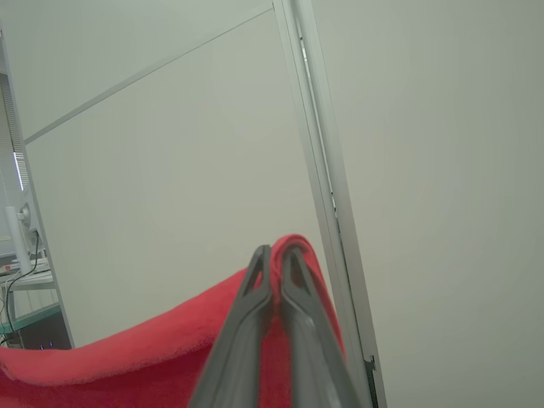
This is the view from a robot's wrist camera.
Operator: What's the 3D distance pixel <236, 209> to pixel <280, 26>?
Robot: About 39.7 cm.
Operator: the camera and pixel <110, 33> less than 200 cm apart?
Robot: Yes.
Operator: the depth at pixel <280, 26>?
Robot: About 59.6 cm.
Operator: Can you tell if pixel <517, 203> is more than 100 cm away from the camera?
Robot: No.
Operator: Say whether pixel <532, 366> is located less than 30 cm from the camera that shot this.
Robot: No.
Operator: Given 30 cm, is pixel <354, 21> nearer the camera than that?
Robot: No.
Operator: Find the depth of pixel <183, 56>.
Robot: About 70.3 cm.
